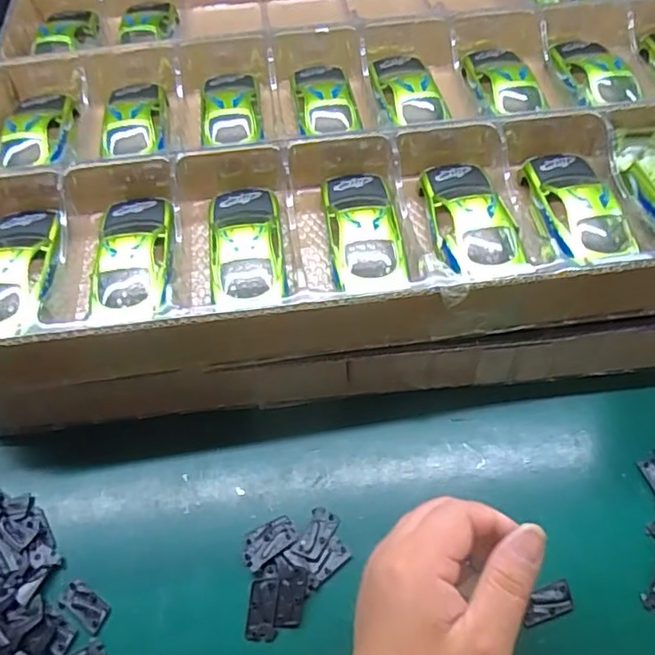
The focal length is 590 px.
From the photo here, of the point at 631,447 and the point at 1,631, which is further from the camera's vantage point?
the point at 631,447

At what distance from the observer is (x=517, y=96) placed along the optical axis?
1.599 feet

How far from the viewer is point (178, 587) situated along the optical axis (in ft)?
1.220

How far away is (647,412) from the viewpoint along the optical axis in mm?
424

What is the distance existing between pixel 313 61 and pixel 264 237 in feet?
0.729

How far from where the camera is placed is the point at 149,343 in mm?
362

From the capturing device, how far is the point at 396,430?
0.426 metres

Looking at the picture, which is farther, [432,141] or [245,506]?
[432,141]

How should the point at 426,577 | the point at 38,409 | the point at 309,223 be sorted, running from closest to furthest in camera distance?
the point at 426,577 → the point at 38,409 → the point at 309,223

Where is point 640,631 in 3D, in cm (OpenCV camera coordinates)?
(18.5, 18.0, 35.1)

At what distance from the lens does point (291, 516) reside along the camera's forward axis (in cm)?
39.2

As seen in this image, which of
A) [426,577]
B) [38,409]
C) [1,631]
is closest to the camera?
[426,577]

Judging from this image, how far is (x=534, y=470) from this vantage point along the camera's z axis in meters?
0.406

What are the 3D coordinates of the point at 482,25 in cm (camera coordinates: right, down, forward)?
(15.0, -29.4, 57.7)

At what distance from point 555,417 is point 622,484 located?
0.198 feet

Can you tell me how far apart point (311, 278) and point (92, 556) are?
23.5 centimetres

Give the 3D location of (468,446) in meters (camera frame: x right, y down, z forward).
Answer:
(0.099, 0.083, 0.415)

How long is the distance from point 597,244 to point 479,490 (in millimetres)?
188

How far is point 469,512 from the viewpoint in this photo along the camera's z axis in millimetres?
301

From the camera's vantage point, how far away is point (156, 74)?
52.7 centimetres

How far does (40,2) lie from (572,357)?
0.592 meters

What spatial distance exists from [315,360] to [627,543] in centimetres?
23.0
